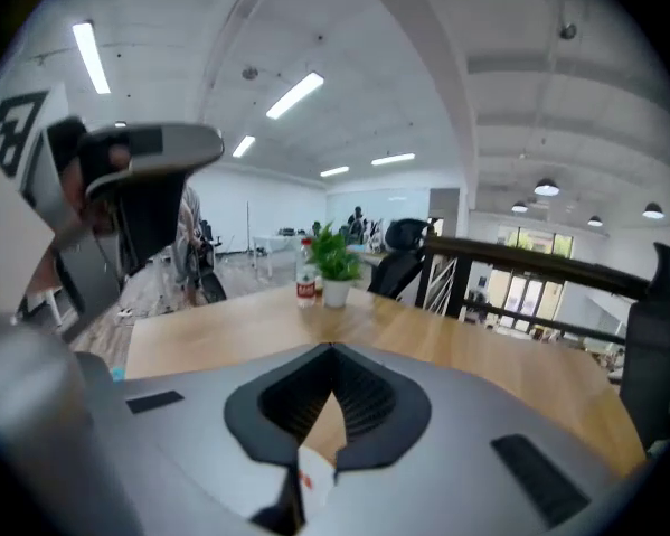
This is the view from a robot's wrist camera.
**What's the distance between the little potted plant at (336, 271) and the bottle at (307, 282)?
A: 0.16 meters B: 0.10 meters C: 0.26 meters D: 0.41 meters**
B: 0.10 meters

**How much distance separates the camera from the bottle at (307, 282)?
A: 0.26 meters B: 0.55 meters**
B: 0.55 meters

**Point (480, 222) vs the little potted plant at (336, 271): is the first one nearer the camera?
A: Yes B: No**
B: No

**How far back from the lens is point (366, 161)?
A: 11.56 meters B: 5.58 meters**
B: 5.58 meters

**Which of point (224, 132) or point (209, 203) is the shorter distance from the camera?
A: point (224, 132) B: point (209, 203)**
A: point (224, 132)

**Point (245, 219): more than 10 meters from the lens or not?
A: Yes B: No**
B: No

